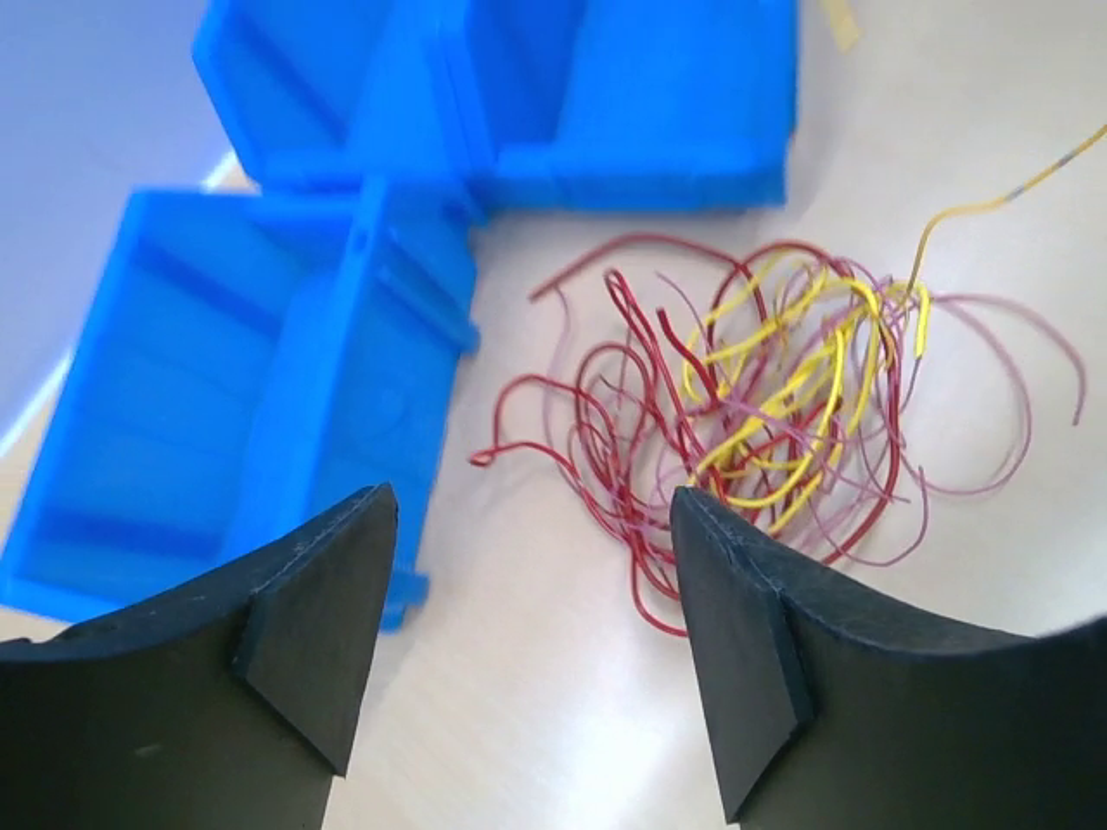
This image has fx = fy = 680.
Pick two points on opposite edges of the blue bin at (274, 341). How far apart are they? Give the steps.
True size ≈ 17.5 cm
Edge pixels: (71, 370), (440, 446)
Size in pixels = √((440 − 71)² + (446 − 370)²) = 377 px
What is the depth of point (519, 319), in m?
0.376
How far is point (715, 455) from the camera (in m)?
0.314
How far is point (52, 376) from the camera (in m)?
0.482
